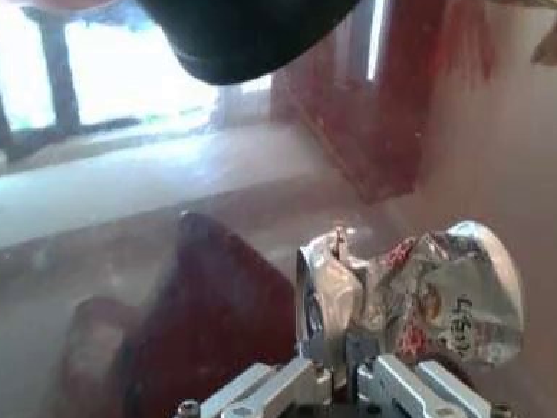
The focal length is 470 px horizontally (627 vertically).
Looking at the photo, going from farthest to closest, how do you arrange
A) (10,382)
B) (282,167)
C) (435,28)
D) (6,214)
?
1. (435,28)
2. (282,167)
3. (6,214)
4. (10,382)

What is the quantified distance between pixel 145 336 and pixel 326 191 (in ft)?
0.546

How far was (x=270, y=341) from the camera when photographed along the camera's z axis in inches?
10.47

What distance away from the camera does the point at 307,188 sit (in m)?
0.374

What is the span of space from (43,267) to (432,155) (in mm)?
318

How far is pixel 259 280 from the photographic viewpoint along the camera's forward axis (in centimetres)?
29.7

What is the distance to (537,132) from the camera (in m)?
0.469

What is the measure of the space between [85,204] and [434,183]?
0.275 m

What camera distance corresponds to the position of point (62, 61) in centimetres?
49.7

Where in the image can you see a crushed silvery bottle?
[422,299]

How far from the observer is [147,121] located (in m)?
0.428

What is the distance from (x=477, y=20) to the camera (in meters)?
0.701

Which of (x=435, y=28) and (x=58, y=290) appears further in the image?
(x=435, y=28)

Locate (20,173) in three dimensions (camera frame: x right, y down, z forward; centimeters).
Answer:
(-19.6, -2.1, 36.5)

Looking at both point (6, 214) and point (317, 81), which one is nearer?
point (6, 214)

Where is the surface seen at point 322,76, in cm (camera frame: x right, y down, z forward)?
(4.9, -11.1, 51.7)

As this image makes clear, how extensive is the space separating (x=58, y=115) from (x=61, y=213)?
12.1 cm

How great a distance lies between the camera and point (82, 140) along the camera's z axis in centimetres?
40.1
